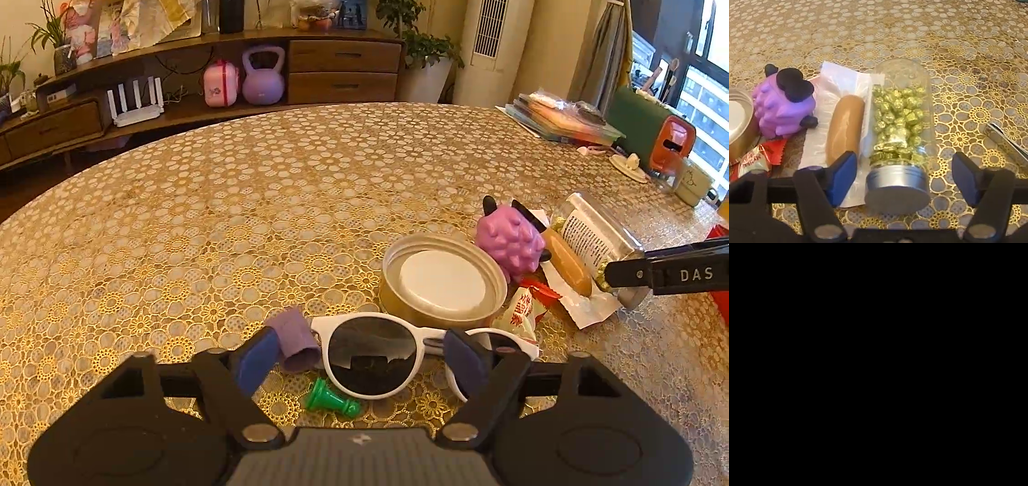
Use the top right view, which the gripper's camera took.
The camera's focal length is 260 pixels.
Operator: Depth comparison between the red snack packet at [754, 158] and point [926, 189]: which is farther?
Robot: red snack packet at [754, 158]
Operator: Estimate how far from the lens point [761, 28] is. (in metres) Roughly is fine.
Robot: 0.33
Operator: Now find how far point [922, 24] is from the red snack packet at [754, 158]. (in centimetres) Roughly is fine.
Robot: 25
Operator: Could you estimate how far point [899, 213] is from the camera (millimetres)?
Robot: 165
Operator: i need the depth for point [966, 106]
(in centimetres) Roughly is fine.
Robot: 23
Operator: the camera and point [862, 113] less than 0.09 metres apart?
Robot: No
